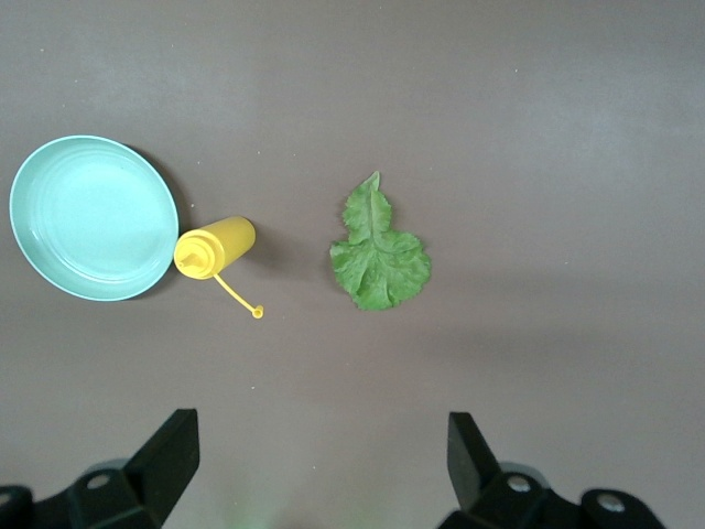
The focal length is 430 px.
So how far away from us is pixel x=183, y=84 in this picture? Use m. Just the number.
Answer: 0.494
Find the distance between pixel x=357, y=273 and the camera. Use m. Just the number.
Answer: 0.535
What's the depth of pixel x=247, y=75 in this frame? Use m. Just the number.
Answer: 0.492
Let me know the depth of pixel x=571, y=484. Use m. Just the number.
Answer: 0.624
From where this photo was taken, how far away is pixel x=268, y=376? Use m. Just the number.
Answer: 0.581
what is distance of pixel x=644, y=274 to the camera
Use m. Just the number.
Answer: 0.550
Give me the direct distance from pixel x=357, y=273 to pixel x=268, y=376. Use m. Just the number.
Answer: 0.191
